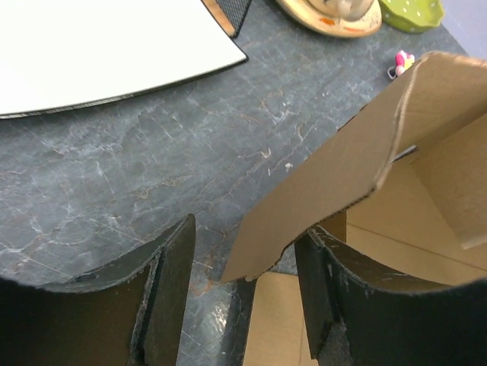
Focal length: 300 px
Q: What's the left-right separation from the fingertips to the cardboard at pixel [415, 205], in centimetres? Use a full sentence.
A: The TCP must translate sideways to align with the cardboard at pixel [415, 205], by 17 centimeters to the right.
Q: Determine if the end effector, advanced 22 centimeters along its pointing direction, would still be short of the flower toy at pixel [405, 60]. True or false?
A: True.
Q: For alignment with the flower toy at pixel [405, 60], what lateral step should the arm take, in centimetres? Use a full sentence.
A: I need to move sideways to line up with the flower toy at pixel [405, 60], and the move is 22 centimeters to the right.
Q: Given the gripper's current pointing direction, how far ahead of the fingertips is the cardboard at pixel [415, 205], in centimetres? Use a full sentence.
A: Along where the gripper points, the separation between its tips and the cardboard at pixel [415, 205] is 9 centimeters.
